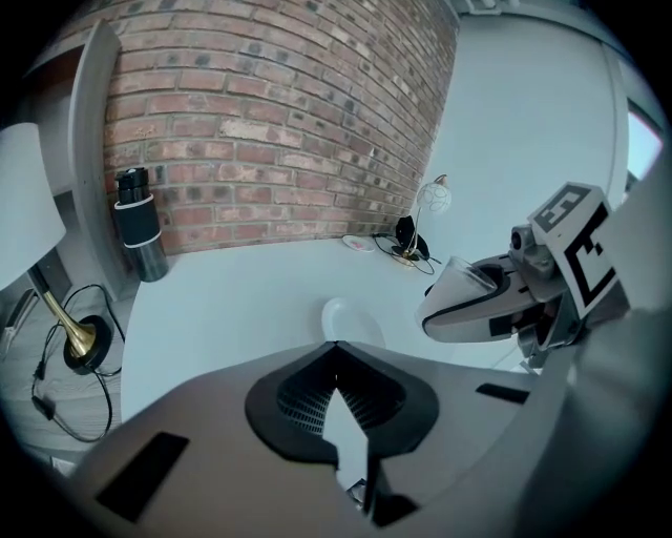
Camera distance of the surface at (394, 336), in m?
0.326 m
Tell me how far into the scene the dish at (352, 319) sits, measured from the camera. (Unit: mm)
336 mm
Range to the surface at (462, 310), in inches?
4.1 in
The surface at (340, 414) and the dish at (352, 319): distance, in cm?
18.7 cm
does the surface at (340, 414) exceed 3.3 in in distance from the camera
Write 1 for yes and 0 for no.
1
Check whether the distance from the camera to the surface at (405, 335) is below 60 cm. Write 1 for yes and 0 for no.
1
